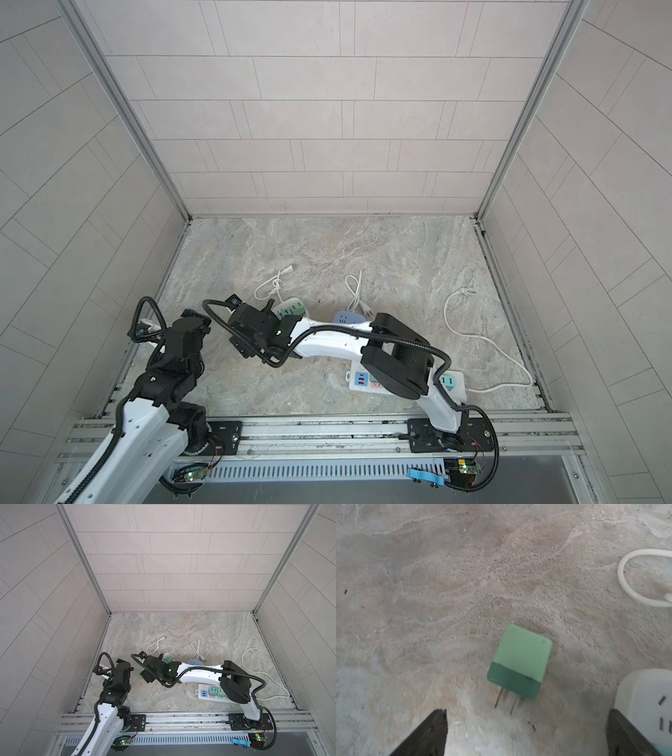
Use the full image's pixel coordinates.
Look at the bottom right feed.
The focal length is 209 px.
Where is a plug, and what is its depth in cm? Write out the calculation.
Pixel: (519, 661)
Edge pixels: (496, 651), (545, 671)
Size in the image = sqrt((545 - 496)^2 + (671 - 651)^2) = 53 px
Real size ≈ 4.0 cm
Depth = focal length * real size / size in the image = 209 * 4.0 / 53 = 15.8 cm
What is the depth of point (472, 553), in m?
0.22
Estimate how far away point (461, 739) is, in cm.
17.1
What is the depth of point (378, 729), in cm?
17.5
